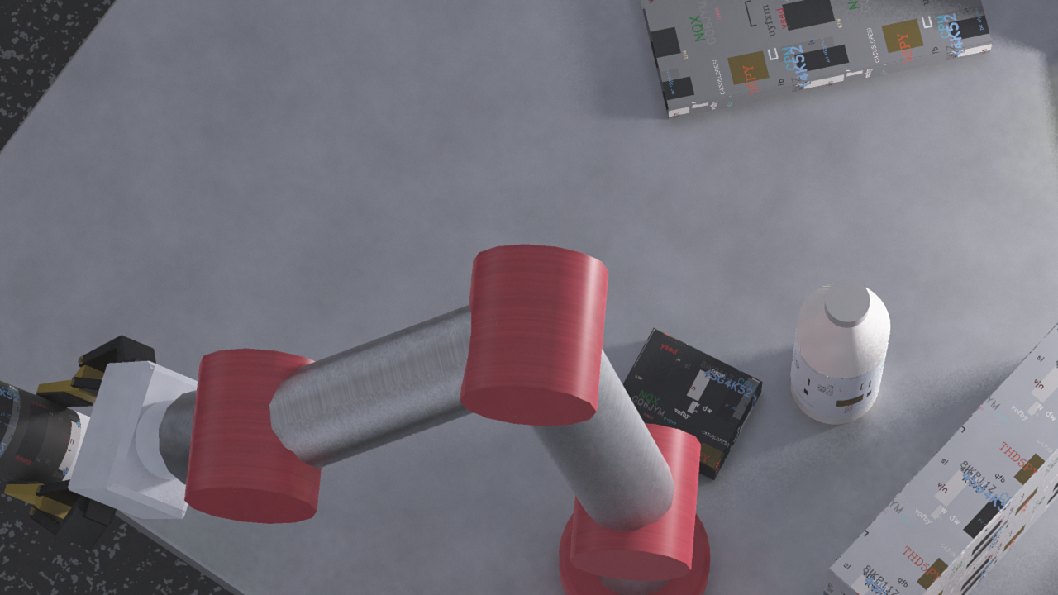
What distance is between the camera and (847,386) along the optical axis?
3.045 m

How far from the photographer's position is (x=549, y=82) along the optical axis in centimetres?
321.5

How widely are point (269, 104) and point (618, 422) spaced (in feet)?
1.923

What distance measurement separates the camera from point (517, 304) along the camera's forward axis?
8.453 feet

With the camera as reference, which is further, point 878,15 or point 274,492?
point 878,15

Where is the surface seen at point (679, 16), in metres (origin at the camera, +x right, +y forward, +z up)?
(0.108, 3.207, 0.202)

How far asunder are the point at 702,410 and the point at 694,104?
23.0 cm

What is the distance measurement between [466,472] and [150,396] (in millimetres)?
407

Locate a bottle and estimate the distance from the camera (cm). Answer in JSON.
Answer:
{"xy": [839, 352], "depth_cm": 299.7}

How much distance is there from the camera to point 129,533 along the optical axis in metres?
3.795

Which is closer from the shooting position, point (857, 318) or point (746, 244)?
point (857, 318)

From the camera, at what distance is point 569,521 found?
308.1 centimetres

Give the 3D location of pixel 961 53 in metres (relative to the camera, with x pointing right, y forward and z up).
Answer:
(0.310, 3.204, 0.175)

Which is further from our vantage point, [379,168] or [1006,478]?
[379,168]

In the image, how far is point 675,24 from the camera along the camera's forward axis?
126.19 inches

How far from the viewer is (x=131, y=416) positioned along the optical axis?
276.8 cm

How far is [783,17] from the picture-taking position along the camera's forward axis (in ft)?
10.516

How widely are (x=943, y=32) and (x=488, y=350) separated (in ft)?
2.413
